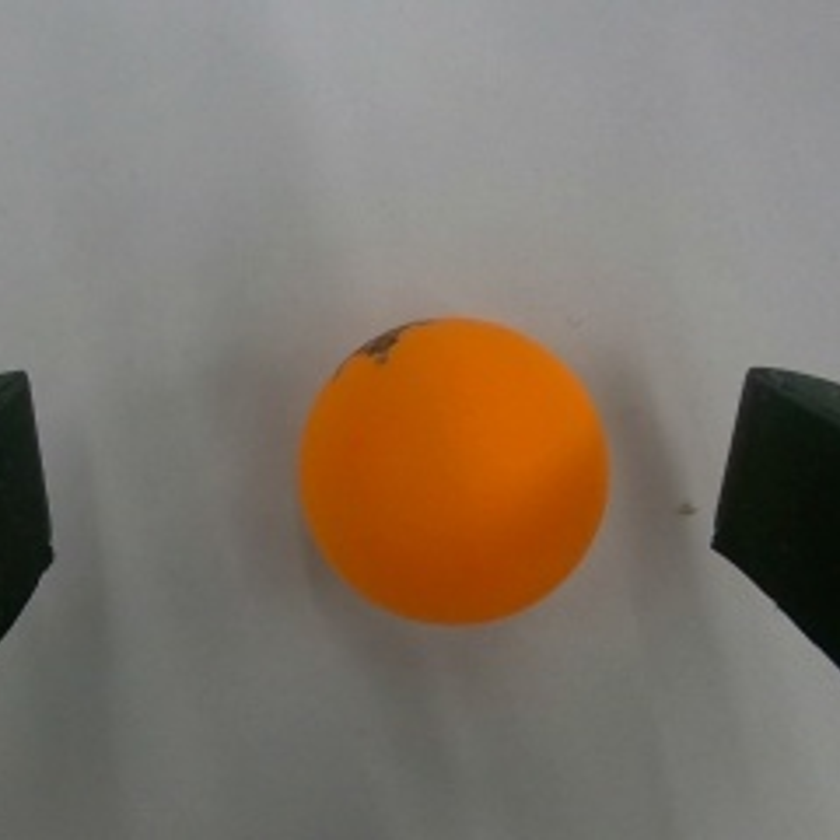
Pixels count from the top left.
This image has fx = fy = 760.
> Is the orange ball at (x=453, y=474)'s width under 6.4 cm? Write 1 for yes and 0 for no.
1
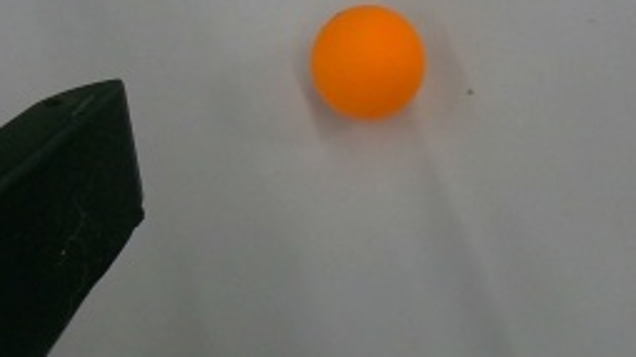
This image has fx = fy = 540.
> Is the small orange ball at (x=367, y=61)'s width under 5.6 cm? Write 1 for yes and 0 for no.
1
